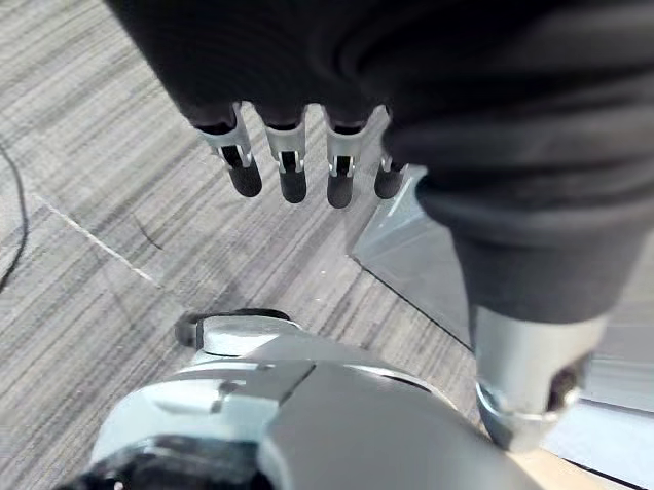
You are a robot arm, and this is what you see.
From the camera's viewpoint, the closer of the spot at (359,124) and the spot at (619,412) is the spot at (359,124).
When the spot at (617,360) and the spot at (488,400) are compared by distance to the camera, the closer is the spot at (488,400).
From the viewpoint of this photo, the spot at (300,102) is 7.4 centimeters away.
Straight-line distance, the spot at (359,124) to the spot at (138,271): 53.4 centimeters.
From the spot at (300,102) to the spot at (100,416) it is 59.3 centimeters.
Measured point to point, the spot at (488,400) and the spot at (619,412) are 66.8 centimeters apart.
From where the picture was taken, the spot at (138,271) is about 52.8 centimeters away.
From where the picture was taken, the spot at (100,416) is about 46.8 centimeters away.
